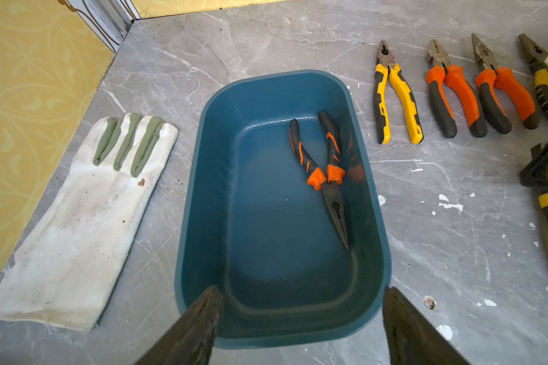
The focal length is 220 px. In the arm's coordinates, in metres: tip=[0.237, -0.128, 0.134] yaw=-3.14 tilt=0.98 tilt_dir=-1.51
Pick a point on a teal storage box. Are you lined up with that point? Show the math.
Teal storage box: at (301, 289)
Spot straight below the gripper: (308, 301)
Error right in the image ≈ -0.007 m
Error up in the image ≈ 0.010 m
Image right, in the arm's axes = (cos(yaw), sin(yaw)) = (cos(-3.14), sin(-3.14)) = (-1.000, -0.002)
Image up, in the arm's axes = (-sin(yaw), cos(yaw)) = (0.002, -1.000)
Move = error right · image right + error up · image up = -0.007 · (-1.000, -0.002) + 0.010 · (0.002, -1.000) = (0.007, -0.010) m
Target = tip + move = (0.237, -0.128) + (0.007, -0.010) = (0.244, -0.138) m
Distance to move = √(0.007² + (-0.010)²) = 0.012 m
Lined up (within 0.02 m)? 0.012 < 0.02, so yes
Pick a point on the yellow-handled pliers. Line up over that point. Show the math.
Yellow-handled pliers: at (535, 54)
Spot straight below the gripper: (308, 301)
Error right in the image ≈ 0.320 m
Error up in the image ≈ 0.278 m
Image right, in the arm's axes = (cos(yaw), sin(yaw)) = (cos(-3.14), sin(-3.14)) = (-1.000, -0.002)
Image up, in the arm's axes = (-sin(yaw), cos(yaw)) = (0.002, -1.000)
Move = error right · image right + error up · image up = 0.320 · (-1.000, -0.002) + 0.278 · (0.002, -1.000) = (-0.319, -0.279) m
Target = tip + move = (0.237, -0.128) + (-0.319, -0.279) = (-0.082, -0.407) m
Distance to move = √((-0.319)² + (-0.279)²) = 0.424 m
Lined up before moving (within 0.02 m)? 0.424 ≥ 0.02, so no
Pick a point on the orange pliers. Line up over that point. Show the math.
Orange pliers: at (494, 77)
Spot straight below the gripper: (308, 301)
Error right in the image ≈ 0.244 m
Error up in the image ≈ 0.235 m
Image right, in the arm's axes = (cos(yaw), sin(yaw)) = (cos(-3.14), sin(-3.14)) = (-1.000, -0.002)
Image up, in the arm's axes = (-sin(yaw), cos(yaw)) = (0.002, -1.000)
Move = error right · image right + error up · image up = 0.244 · (-1.000, -0.002) + 0.235 · (0.002, -1.000) = (-0.244, -0.235) m
Target = tip + move = (0.237, -0.128) + (-0.244, -0.235) = (-0.007, -0.363) m
Distance to move = √((-0.244)² + (-0.235)²) = 0.339 m
Lined up before moving (within 0.02 m)? 0.339 ≥ 0.02, so no
